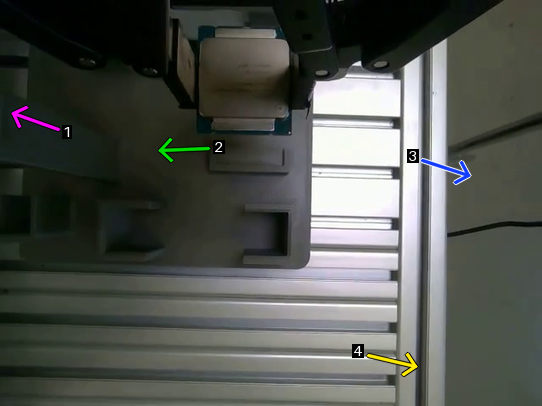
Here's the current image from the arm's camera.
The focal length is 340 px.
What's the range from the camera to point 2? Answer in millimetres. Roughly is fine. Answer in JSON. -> {"answer_mm": 251}
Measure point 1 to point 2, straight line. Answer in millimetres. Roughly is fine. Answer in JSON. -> {"answer_mm": 117}
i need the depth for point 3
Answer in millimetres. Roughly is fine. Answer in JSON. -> {"answer_mm": 1111}
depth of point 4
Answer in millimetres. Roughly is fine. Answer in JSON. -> {"answer_mm": 254}
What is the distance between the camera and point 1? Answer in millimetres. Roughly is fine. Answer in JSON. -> {"answer_mm": 136}
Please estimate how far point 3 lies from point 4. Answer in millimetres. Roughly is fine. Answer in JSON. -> {"answer_mm": 1041}
